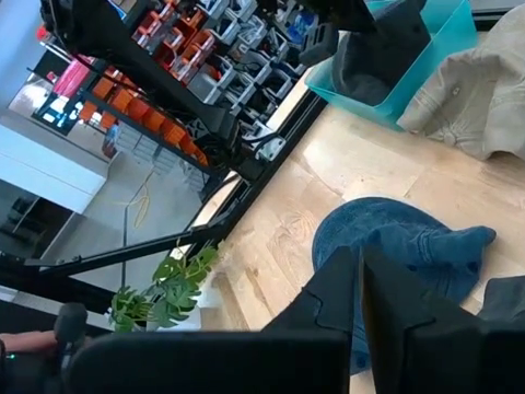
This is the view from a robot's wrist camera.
**Question:** Starting from the current fingertip position, how should the arm move in the gripper frame to reach the cap located at <505, 76>?
[a] left: 18.2 centimetres, then up: 4.7 centimetres, then forward: 28.0 centimetres [b] right: 18.2 centimetres, then up: 4.7 centimetres, then forward: 28.0 centimetres [c] right: 18.2 centimetres, then down: 4.7 centimetres, then forward: 28.0 centimetres [d] left: 18.2 centimetres, then down: 4.7 centimetres, then forward: 28.0 centimetres
**Answer:** b

**Question:** is the blue hat located at <374, 220> more right than the gripper fingers
[a] Yes [b] No
**Answer:** a

**Question:** How far does the TCP still need to travel forward to reach the level of the blue hat located at <374, 220>?
[a] 27.7 centimetres [b] 15.4 centimetres
**Answer:** a

